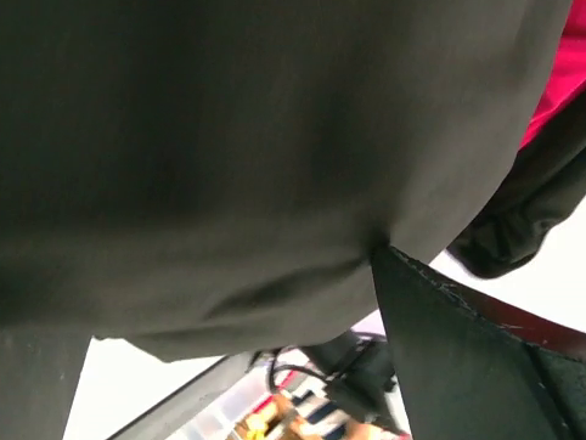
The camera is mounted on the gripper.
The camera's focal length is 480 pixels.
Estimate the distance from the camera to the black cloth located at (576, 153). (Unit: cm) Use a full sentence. The black cloth located at (576, 153) sits 25.9 centimetres from the camera.
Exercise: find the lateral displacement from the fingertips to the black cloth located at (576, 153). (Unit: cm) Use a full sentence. To be in line with the black cloth located at (576, 153), the fingertips should slide 18.8 centimetres right.
